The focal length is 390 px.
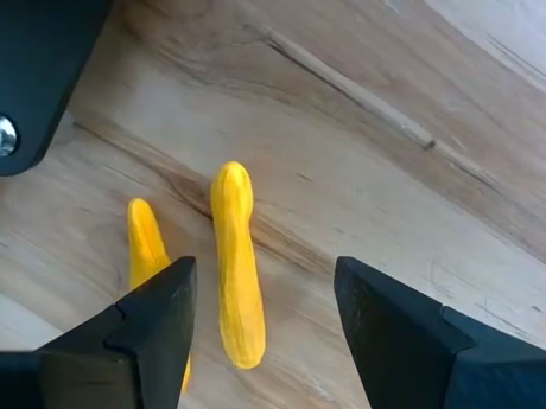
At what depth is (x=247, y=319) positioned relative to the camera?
0.112 meters

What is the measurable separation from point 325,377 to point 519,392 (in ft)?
0.291

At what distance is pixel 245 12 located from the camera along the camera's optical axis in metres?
0.098

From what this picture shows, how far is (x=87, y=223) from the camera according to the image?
11.5 centimetres

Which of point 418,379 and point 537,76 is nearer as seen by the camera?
point 418,379

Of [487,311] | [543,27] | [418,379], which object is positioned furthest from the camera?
[487,311]

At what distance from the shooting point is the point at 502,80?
0.103 metres

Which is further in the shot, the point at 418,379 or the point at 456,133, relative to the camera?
the point at 456,133

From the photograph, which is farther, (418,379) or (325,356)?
(325,356)

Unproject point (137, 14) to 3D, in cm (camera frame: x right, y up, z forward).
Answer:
(-3.6, 5.0, 9.8)

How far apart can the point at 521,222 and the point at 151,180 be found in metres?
0.107

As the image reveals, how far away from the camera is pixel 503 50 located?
0.101 metres

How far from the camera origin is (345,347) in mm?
127

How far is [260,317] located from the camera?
117 millimetres

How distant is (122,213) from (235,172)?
0.039 meters

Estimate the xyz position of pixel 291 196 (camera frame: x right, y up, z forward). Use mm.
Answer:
(5, 2, 112)

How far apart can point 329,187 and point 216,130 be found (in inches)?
1.41

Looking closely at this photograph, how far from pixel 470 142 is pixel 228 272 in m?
0.075

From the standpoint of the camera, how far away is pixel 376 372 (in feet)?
0.279

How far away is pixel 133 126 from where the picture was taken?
0.107 m

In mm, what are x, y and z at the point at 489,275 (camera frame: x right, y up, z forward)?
(64, -21, 119)

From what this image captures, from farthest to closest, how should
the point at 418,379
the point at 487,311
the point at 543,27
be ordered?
the point at 487,311, the point at 543,27, the point at 418,379
